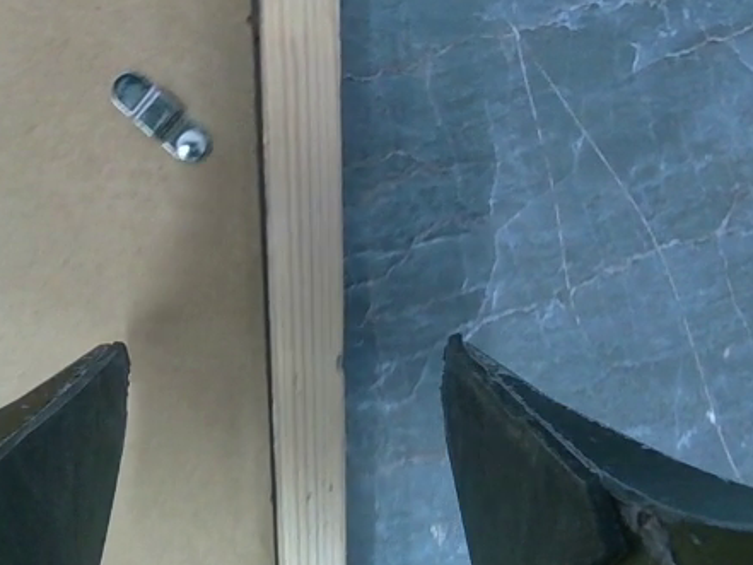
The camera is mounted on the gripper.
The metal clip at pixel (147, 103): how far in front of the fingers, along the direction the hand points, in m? 0.043 m forward.
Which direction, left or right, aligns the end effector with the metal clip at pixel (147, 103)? It's left for the metal clip at pixel (147, 103).
